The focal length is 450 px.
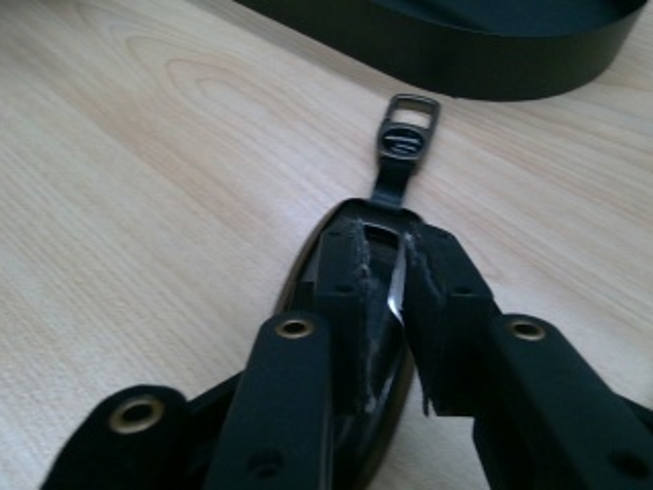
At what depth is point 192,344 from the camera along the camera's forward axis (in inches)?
5.07

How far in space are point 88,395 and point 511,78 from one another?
0.609 ft

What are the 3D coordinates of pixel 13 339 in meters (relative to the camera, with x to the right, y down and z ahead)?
(-0.090, 0.027, 0.131)

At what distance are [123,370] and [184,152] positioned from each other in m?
0.085

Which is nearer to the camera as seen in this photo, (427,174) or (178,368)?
(178,368)

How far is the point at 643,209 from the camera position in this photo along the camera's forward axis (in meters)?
0.154

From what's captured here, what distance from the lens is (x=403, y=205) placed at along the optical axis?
6.15 inches

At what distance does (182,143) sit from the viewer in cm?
17.6

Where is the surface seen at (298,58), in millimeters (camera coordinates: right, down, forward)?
(-13, -87, 207)

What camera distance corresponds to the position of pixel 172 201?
0.524 feet

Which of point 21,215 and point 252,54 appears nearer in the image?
point 21,215

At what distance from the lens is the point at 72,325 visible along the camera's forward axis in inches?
5.24

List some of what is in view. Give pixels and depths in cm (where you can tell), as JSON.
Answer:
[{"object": "metal buckle", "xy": [407, 127], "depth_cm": 16.8}, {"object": "black key fob", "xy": [300, 274]}]

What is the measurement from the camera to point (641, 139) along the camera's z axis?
0.572ft

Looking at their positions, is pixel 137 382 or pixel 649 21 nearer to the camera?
pixel 137 382

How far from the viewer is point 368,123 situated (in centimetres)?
18.1

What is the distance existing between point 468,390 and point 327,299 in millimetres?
29
